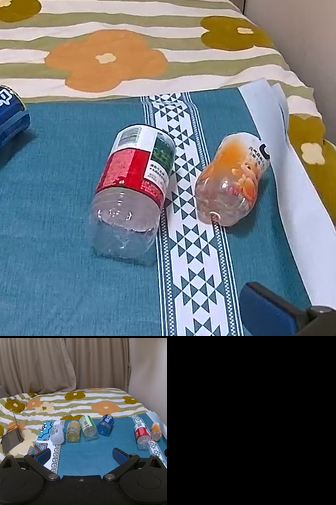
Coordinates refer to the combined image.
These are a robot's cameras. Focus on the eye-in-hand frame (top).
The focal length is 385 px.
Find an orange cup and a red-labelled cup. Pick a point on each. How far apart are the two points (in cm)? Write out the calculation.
Orange cup: pixel (234, 177), depth ≈ 33.7 cm
Red-labelled cup: pixel (134, 185), depth ≈ 32.7 cm
Gap across the image ≈ 9.2 cm
Depth gap = 33.7 - 32.7 = 1.0 cm
Distance = sqrt(gap across the image^2 + depth gap^2) = sqrt(9.2^2 + 1.0^2) = 9.3 cm
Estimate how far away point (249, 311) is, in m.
0.124
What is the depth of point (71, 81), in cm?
84.1
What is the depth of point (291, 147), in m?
0.363
